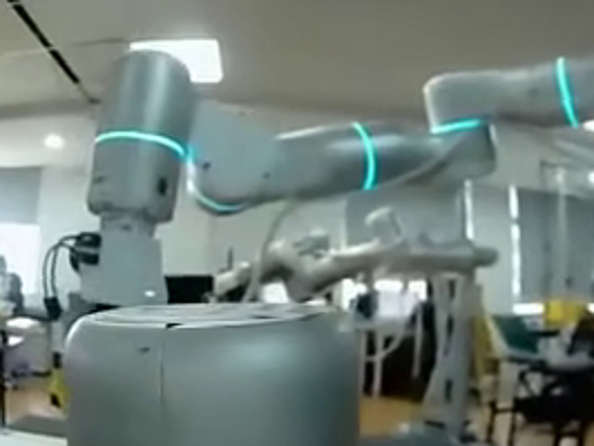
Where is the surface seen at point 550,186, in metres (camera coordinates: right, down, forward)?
(2.717, -0.430, 4.534)

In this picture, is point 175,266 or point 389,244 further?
point 175,266

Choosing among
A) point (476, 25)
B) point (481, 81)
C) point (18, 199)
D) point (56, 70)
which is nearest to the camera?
point (481, 81)

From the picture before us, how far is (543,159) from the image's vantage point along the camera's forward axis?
15.013 ft

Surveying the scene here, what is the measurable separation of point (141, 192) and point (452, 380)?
6.797ft

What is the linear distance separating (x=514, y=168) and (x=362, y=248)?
3.716m

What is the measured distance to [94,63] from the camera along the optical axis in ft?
10.357

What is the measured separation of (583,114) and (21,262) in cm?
488.6

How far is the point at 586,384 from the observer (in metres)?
1.959

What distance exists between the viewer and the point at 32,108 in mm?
3707

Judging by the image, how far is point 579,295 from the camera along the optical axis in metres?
4.194

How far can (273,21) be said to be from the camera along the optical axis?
9.138ft

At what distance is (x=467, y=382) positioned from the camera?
6.966ft

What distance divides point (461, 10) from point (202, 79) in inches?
77.57

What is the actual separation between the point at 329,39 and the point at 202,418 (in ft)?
10.518

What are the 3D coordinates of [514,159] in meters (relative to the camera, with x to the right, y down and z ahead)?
(2.287, -0.686, 4.561)

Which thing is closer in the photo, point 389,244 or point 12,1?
point 389,244

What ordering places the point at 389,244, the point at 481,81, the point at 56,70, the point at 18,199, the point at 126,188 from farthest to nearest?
the point at 18,199, the point at 56,70, the point at 389,244, the point at 481,81, the point at 126,188

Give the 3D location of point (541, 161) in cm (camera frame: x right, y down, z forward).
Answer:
(265.0, -69.1, 460.0)

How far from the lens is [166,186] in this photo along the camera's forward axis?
19.02 inches

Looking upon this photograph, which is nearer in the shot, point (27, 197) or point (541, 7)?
point (541, 7)

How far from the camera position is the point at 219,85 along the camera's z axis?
3.666 meters

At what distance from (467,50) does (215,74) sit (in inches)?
73.30
